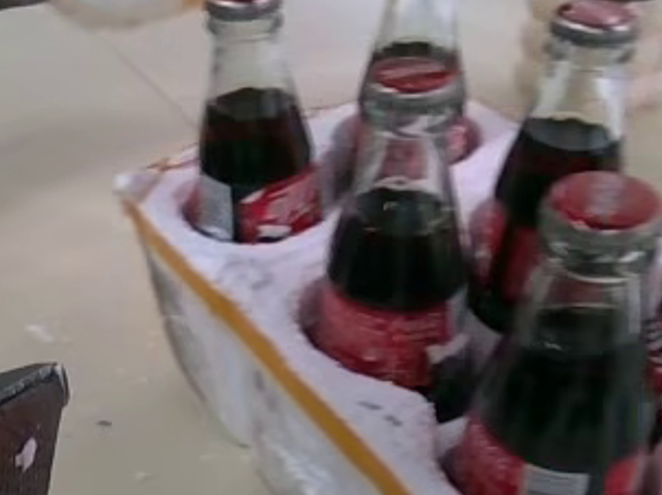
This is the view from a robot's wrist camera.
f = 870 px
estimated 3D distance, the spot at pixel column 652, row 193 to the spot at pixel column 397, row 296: 0.089 meters.
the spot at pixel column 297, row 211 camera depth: 0.349 meters.
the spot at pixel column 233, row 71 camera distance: 0.323 meters.
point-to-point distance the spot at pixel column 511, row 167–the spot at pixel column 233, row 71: 0.105 meters.
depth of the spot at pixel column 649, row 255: 0.211 meters.
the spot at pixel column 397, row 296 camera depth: 0.281 meters.
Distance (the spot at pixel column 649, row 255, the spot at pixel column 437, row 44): 0.188 meters.
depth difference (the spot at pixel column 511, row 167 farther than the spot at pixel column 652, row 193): 0.099 meters.
